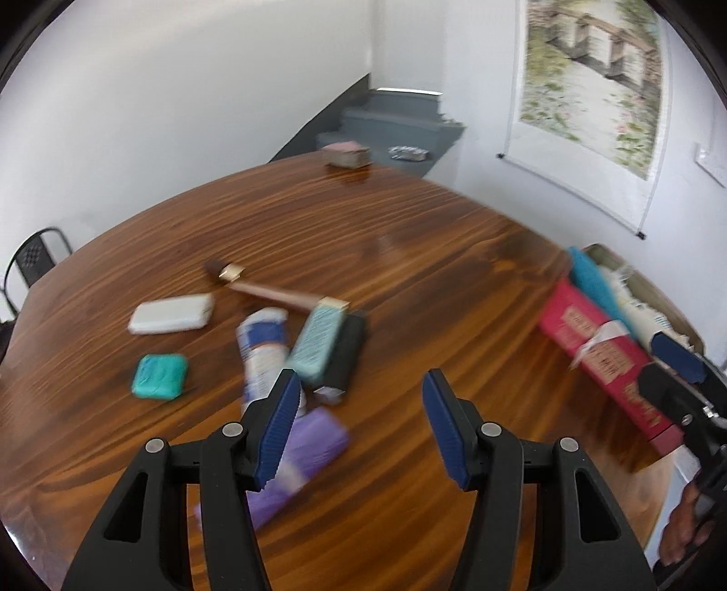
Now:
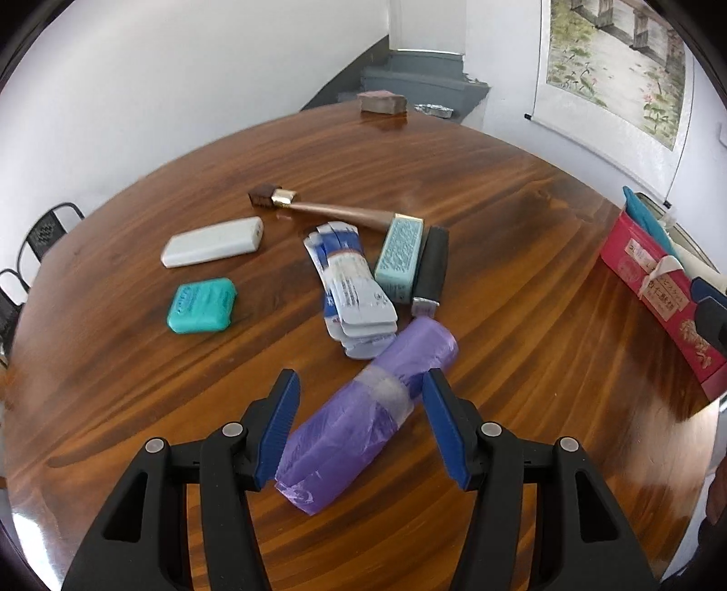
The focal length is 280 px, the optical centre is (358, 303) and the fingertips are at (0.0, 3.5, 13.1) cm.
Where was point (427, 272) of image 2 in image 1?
[339, 360]
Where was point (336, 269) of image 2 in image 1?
[257, 360]
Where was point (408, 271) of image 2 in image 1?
[317, 362]
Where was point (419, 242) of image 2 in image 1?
[335, 331]
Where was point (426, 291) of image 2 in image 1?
[335, 378]
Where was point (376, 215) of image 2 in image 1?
[307, 298]
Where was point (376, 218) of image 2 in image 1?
[306, 302]
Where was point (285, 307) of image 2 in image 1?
[224, 383]
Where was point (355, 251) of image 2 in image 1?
[276, 342]
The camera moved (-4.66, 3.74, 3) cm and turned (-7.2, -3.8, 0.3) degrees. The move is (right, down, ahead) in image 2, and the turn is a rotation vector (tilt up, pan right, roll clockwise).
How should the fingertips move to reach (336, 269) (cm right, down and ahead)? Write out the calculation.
Match in image 1: (257, 360)
Lens distortion: too large to triangulate
Depth by eye ≈ 16.6 cm
Right of the camera = (x − centre x) × depth ÷ focal length = (336 − 358) × 16.6 ÷ 280 = -1.3 cm
Down from the camera = (y − centre y) × depth ÷ focal length = (269 − 303) × 16.6 ÷ 280 = -2.0 cm
Offset = (right, down, depth) − fingertips = (-1.3, -2.0, 16.6) − (0.0, 3.5, 13.1) = (-1.3, -5.5, 3.5) cm
Is that point where the fingertips would close? no
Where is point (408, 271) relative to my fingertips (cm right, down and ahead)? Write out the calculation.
Match in image 1: (317, 362)
Lens distortion: small
Corrected for the turn = (317, 362) rotated by (7.2, 3.8, -0.3) degrees = (337, 326)
Parallax in x = 337 − 408 = -71 px
Pixels from centre = 337 − 358 = -21 px
Depth = (focal length × move right − pixels from centre × move ahead) ÷ parallax = (280 × (-4.66) − (-21) × 3) ÷ (-71) = (-1304.8 − (-63)) ÷ (-71) = -1241.8 ÷ (-71) = 17.5 cm
Right of the camera = (x − centre x) × depth ÷ focal length = (408 − 358) × 17.5 ÷ 280 = 3.1 cm
Down from the camera = (y − centre y) × depth ÷ focal length = (271 − 303) × 17.5 ÷ 280 = -2.0 cm
Offset = (right, down, depth) − fingertips = (3.1, -2.0, 17.5) − (0.0, 3.5, 13.1) = (3.1, -5.5, 4.4) cm
Is that point where the fingertips would close? no
